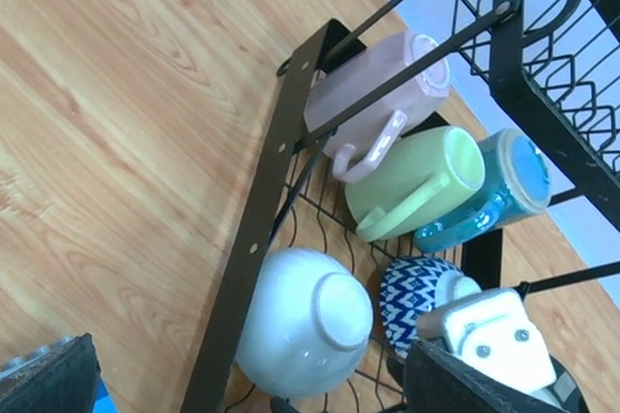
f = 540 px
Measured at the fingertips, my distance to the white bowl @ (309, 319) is 8.5 in.
